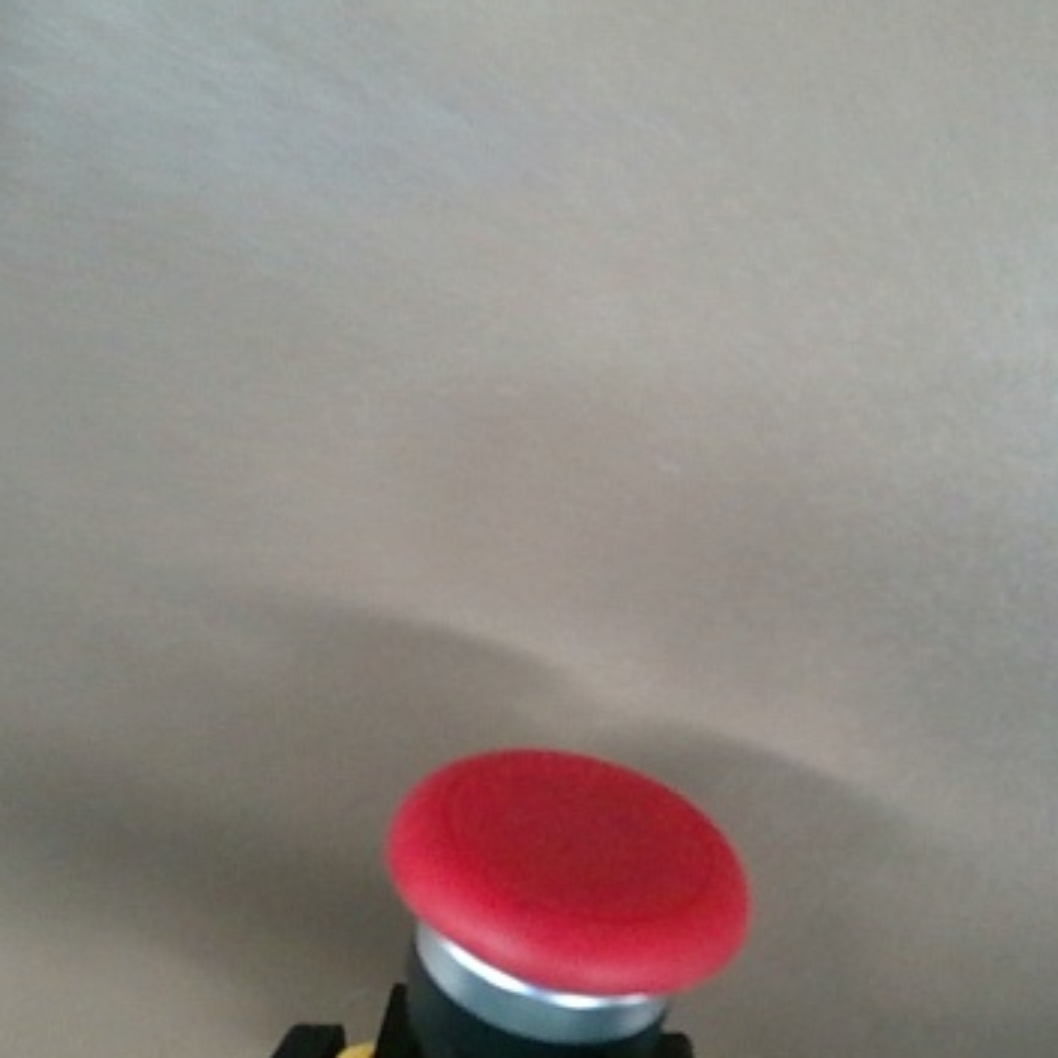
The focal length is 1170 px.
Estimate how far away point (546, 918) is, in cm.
11.9
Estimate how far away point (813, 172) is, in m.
0.145
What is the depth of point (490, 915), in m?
0.119
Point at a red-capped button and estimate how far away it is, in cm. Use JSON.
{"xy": [564, 867], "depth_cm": 12.7}
